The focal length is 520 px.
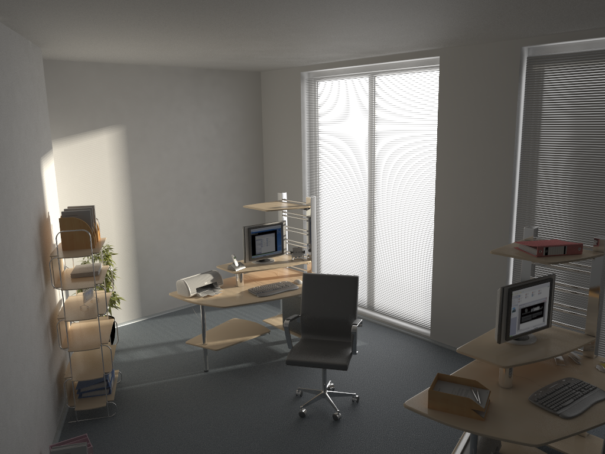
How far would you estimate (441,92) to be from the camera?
5080 millimetres

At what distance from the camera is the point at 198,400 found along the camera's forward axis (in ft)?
14.8

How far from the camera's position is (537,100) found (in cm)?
448

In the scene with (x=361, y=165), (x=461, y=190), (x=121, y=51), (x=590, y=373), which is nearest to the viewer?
(x=590, y=373)

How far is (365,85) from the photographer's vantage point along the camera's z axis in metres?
6.00

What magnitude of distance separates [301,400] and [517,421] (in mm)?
2066

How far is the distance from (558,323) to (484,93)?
2.16 metres

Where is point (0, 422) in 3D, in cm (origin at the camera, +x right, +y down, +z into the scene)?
(-161, 104, 279)

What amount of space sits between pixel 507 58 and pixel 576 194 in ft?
4.28

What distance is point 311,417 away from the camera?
422 cm

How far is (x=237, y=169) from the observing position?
7030 mm

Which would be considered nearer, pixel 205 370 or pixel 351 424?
pixel 351 424

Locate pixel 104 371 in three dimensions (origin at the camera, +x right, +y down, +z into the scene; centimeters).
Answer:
(-160, 116, 422)

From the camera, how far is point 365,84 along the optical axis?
19.1ft

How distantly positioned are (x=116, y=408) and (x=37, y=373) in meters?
0.88

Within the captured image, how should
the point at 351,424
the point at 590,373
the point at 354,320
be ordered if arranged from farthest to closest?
the point at 354,320 → the point at 351,424 → the point at 590,373

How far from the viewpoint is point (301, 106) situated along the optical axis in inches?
259

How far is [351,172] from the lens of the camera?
635 centimetres

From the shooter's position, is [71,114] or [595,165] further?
[71,114]

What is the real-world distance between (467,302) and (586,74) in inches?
90.6

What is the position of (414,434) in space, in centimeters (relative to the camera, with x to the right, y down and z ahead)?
(85, 157, 397)

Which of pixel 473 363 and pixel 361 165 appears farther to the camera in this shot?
pixel 361 165

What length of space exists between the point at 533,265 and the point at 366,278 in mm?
2648
